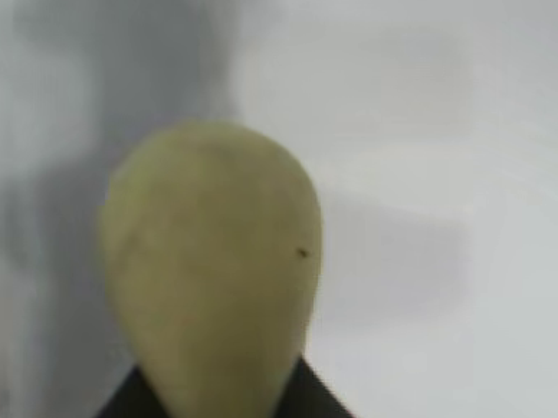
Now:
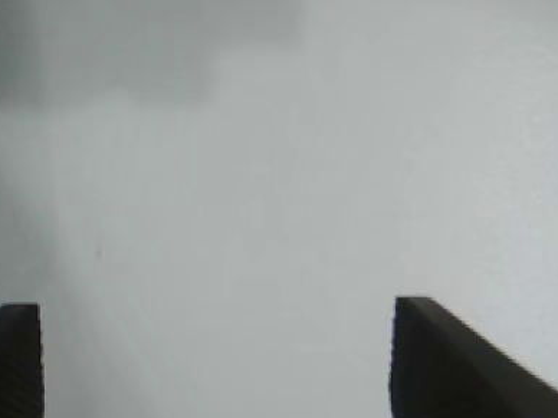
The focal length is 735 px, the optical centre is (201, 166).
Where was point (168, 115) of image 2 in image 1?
[350, 312]
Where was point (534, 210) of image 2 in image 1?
out of view
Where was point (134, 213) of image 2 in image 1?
out of view
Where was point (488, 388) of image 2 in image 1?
on the gripper
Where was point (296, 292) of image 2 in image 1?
out of view
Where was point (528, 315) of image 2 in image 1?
out of view
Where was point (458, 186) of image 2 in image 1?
out of view
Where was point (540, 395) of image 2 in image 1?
on the gripper
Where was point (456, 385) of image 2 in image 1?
on the gripper
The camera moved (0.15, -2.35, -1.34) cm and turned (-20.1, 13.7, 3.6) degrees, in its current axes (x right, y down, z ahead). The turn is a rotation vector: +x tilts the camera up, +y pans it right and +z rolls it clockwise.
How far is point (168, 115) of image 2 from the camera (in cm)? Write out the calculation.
Same point in image 1: (350, 312)
Lens distortion: small
With the camera's turn undone = (350, 312) rotated by (20.1, -13.7, -3.6) degrees = (171, 46)
Parallax in y = 46 - 115 = -69 px
Pixels from centre = 46 - 166 = -120 px
Depth = (focal length * move down - pixels from centre * move ahead) / parallax = (735 * (-2.35) - (-120) * (-1.34)) / (-69) = (-1727.25 - 160.8) / (-69) = -1888.05 / (-69) = 27.4 cm
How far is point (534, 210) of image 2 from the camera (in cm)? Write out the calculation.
Same point in image 1: out of view, so can't triangulate
Depth ~ 27.0 cm
